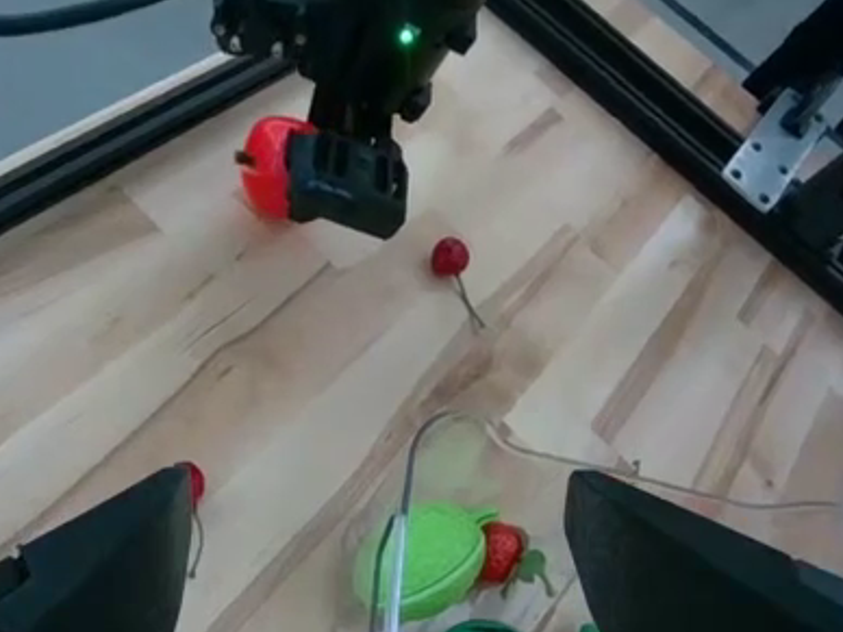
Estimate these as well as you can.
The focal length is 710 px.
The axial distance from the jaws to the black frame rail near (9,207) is 29 cm.
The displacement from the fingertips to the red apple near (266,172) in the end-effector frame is 4 cm to the left, 3 cm up and 34 cm forward.
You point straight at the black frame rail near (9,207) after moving 18 cm to the left and 1 cm up.
